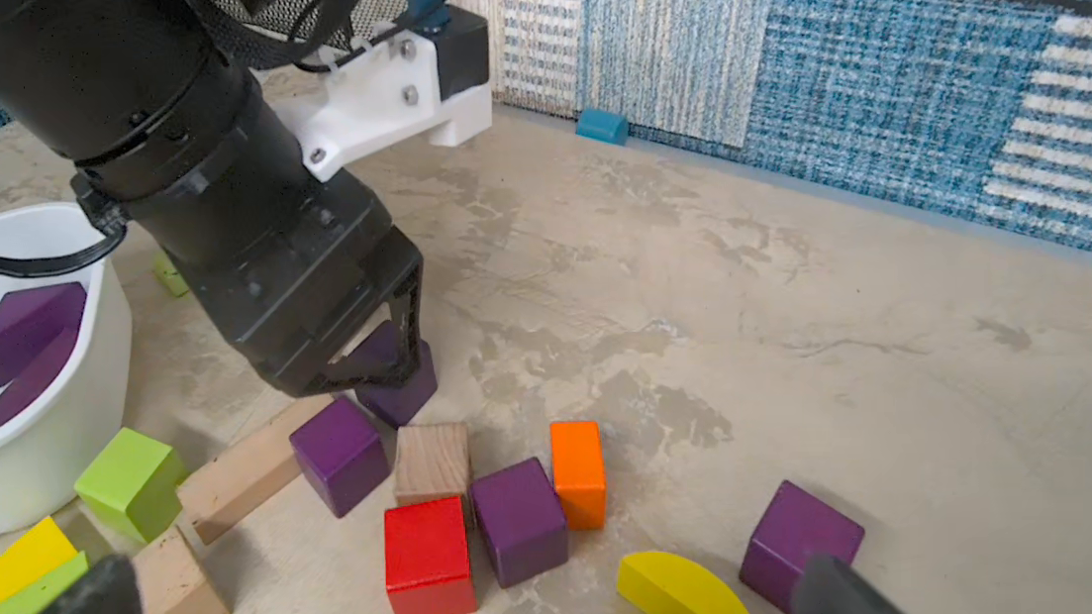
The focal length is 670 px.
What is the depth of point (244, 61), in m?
0.209
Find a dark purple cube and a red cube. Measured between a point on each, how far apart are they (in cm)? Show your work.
Dark purple cube: pixel (801, 529), depth ≈ 23.8 cm
Red cube: pixel (425, 533), depth ≈ 25.1 cm
Gap across the image ≈ 13.5 cm
Depth gap = 25.1 − 23.8 = 1.3 cm
Distance = √(gap across the image² + depth gap²) = √(13.5² + 1.3²) = 13.6 cm
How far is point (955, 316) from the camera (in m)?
0.338
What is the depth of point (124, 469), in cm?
28.4
